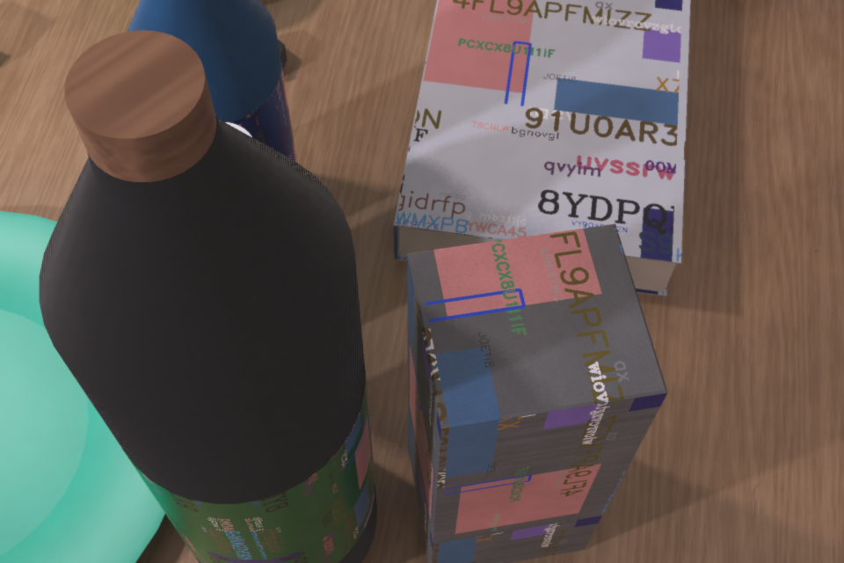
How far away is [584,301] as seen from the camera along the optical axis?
1.138 feet

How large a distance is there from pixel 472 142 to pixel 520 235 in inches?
2.44

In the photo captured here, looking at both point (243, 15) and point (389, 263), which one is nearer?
point (243, 15)

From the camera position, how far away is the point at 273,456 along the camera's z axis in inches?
12.46

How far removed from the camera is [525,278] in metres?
0.35

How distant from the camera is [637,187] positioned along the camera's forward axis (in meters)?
0.55

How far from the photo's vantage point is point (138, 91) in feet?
0.74

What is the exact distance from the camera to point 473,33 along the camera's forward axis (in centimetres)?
60.1

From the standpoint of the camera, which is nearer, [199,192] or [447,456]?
[199,192]

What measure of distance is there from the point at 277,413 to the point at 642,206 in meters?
0.30

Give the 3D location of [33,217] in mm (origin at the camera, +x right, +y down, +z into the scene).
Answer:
(-206, -34, 562)

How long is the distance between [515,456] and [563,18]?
1.076ft

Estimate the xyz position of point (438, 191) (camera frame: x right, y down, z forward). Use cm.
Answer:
(0.8, -4.7, 54.8)

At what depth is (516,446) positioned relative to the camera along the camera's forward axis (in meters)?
0.35

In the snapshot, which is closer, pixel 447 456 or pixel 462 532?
pixel 447 456

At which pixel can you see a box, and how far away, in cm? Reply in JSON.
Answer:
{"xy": [524, 391], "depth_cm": 33.1}

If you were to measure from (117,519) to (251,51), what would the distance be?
0.722 feet

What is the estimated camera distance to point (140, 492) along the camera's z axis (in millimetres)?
491
